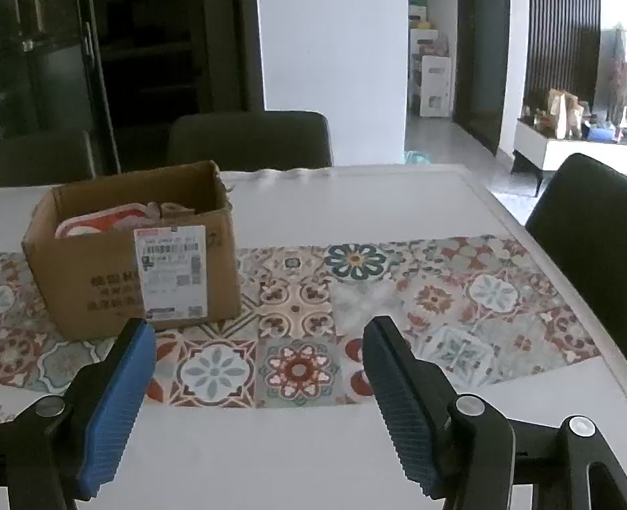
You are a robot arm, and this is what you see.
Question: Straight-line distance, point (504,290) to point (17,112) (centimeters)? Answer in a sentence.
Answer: distance from point (504,290) to point (17,112) is roughly 217.1 centimeters

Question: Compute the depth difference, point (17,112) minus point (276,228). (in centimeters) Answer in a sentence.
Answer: Subtracting the depth of point (276,228) from that of point (17,112) gives 90.7 centimeters.

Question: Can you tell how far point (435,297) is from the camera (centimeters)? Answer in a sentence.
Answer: The z-distance from the camera to point (435,297) is 53.7 centimeters.

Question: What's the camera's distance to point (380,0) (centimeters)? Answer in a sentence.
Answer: Seen from the camera, point (380,0) lies at a depth of 138.3 centimeters.

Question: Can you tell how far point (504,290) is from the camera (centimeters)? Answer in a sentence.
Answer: Measured from the camera, point (504,290) is 54.3 centimeters away.

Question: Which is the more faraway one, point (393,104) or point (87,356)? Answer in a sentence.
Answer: In terms of distance to the camera, between point (393,104) and point (87,356) the larger belongs to point (393,104).

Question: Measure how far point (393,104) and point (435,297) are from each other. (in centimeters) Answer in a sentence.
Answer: The 3D distance between point (393,104) and point (435,297) comes to 130.9 centimeters.

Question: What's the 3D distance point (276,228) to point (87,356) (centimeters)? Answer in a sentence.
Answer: The distance of point (276,228) from point (87,356) is about 36.8 centimeters.

